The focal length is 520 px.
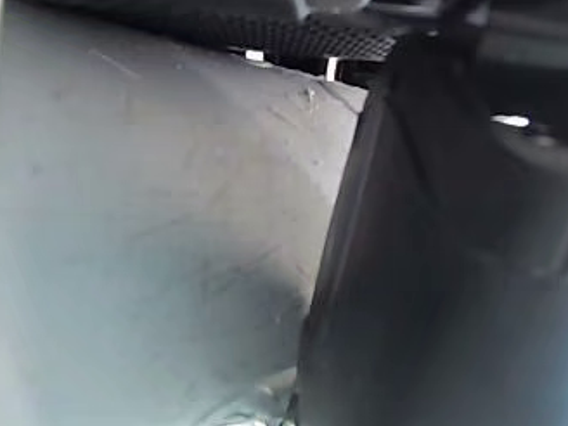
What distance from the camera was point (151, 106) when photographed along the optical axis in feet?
0.287

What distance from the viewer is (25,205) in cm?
8.3

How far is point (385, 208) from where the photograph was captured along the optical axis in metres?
0.064

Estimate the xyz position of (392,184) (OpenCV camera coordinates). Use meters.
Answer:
(0.013, -0.004, 0.063)

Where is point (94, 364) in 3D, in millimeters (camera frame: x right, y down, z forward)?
(-31, 25, 90)

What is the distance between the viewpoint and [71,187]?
8.5cm

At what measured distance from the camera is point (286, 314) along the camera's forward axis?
95 millimetres

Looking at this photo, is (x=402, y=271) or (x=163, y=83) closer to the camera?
(x=402, y=271)

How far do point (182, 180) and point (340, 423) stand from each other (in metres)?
0.046

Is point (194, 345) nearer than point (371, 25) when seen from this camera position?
No

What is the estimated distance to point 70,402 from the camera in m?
0.090

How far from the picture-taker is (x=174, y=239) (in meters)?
0.091

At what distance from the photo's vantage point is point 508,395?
6.4cm

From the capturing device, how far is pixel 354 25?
0.068 m

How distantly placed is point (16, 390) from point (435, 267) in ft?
0.231

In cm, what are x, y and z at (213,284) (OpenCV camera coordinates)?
(-1.2, 1.2, 9.3)

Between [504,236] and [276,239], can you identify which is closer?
[504,236]

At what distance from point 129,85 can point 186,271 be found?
3.3 cm

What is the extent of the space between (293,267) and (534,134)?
2.01 inches

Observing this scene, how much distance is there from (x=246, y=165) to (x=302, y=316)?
1.13 inches

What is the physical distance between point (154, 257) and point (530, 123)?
6.2 centimetres
